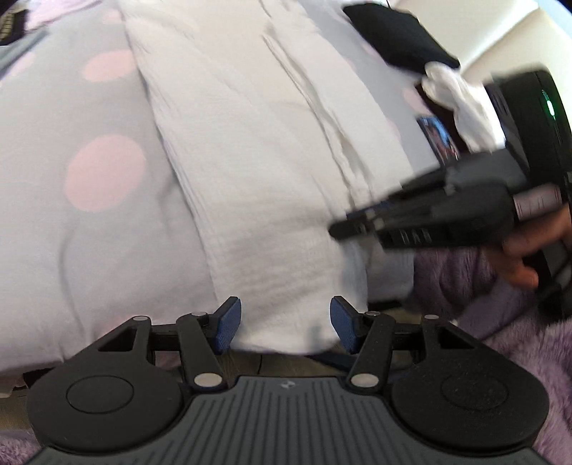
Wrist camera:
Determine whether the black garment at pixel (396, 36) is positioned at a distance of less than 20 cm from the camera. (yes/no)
No.
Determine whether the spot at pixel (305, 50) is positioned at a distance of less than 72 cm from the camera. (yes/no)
Yes.
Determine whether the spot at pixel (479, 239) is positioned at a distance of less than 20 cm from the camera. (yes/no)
Yes.
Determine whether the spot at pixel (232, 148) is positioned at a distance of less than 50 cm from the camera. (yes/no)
Yes.
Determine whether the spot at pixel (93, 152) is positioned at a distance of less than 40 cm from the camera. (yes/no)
Yes.
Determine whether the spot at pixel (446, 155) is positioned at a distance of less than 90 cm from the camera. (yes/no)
Yes.
